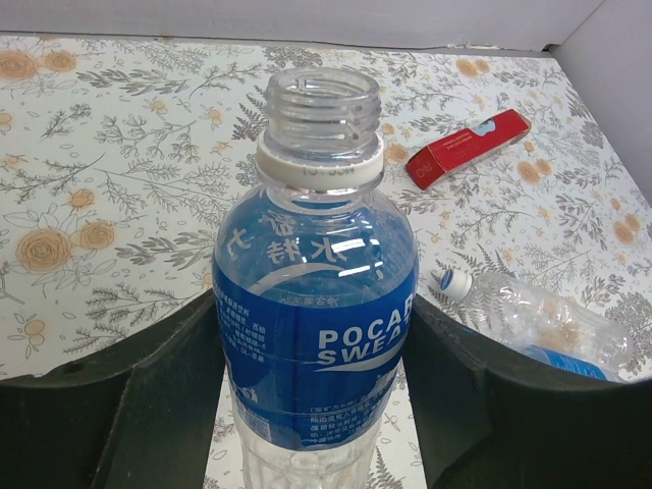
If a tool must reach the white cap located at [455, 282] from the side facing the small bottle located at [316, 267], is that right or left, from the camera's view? left
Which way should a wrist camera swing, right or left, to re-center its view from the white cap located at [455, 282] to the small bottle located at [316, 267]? left
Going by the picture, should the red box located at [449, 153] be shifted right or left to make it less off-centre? left
